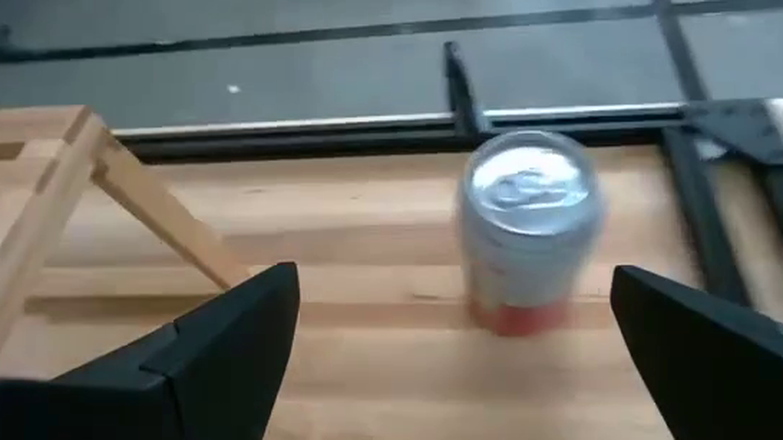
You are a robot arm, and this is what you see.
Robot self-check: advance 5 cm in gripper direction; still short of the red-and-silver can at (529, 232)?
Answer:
Yep.
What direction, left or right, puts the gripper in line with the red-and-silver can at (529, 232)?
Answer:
Right.
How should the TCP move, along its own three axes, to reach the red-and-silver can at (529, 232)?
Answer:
3.4 cm to the right, 2.4 cm down, 8.0 cm forward.
